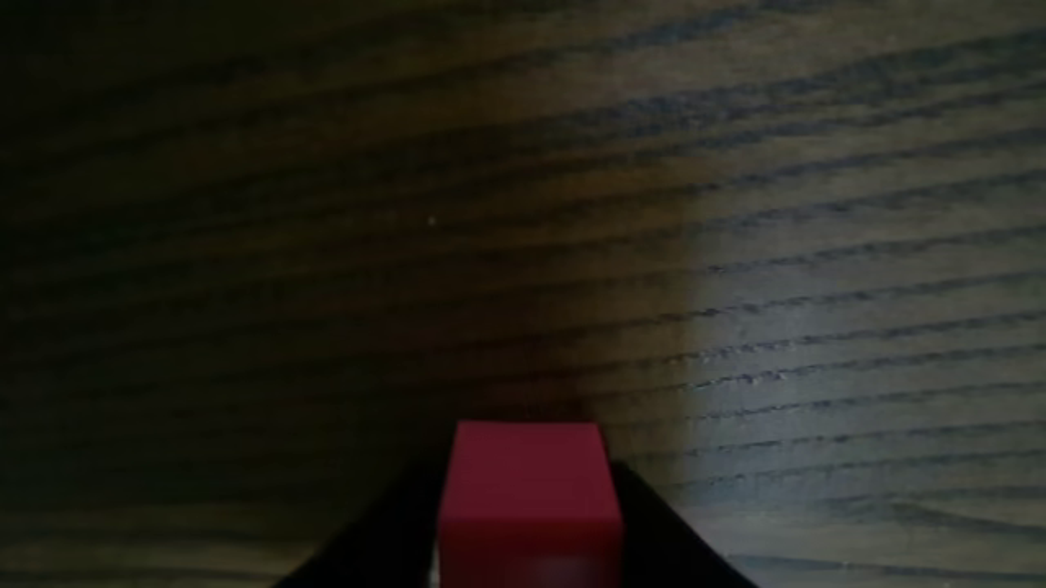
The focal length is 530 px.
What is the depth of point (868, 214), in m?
0.091
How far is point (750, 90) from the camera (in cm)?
8.6
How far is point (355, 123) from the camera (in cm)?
8.7
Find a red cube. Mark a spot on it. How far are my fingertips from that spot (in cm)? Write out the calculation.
Where the fingertips would meet: pixel (512, 491), depth: about 9.6 cm
Red cube: pixel (531, 530), depth: about 7.1 cm
Forward = object depth - fingertip depth = 7.1 - 9.6 = -2.5 cm
Right of the fingertips: about 0.3 cm
Down from the fingertips: about -0.4 cm
Straight-line distance = sqrt(forward^2 + right^2 + down^2) = sqrt((-2.5)^2 + 0.3^2 + (-0.4)^2) = 2.5 cm
